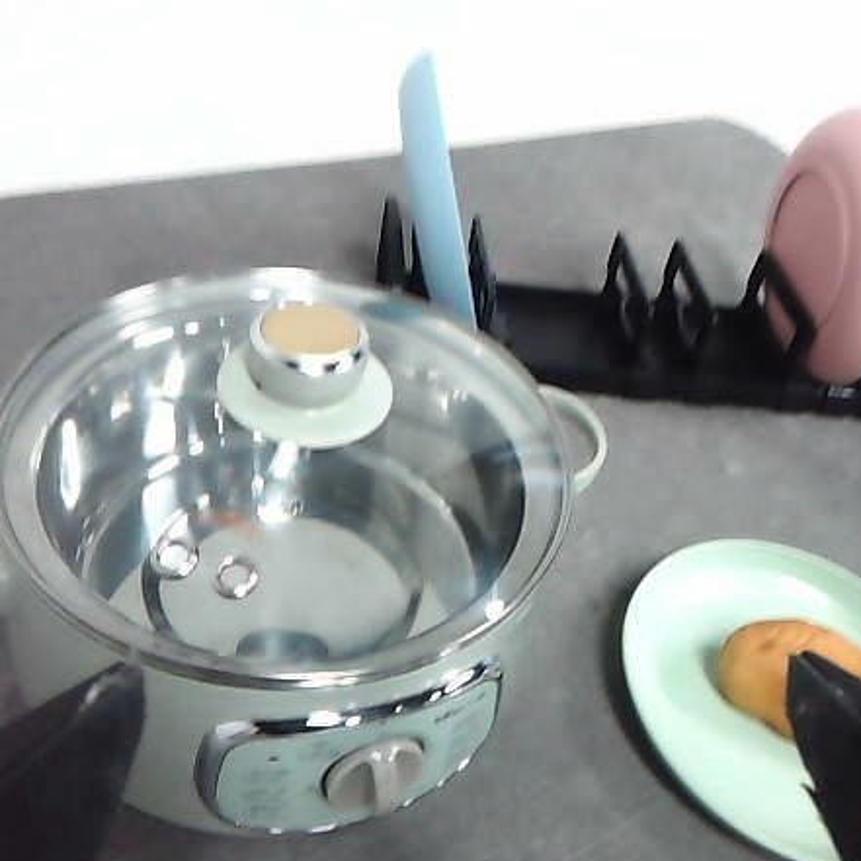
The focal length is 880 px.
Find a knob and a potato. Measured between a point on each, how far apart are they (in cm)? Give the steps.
Knob: at (371, 779), depth ≈ 32.6 cm
Potato: at (758, 653), depth ≈ 47.8 cm
Gap across the image ≈ 19.0 cm
Depth gap = 47.8 − 32.6 = 15.2 cm
Distance = √(gap across the image² + depth gap²) = √(19.0² + 15.2²) = 24.3 cm
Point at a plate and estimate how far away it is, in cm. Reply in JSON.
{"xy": [711, 586], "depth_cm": 55.4}
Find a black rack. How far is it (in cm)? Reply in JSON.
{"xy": [672, 346], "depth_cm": 71.2}
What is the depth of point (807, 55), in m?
1.19
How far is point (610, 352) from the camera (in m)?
0.72
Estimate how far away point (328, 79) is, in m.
0.82
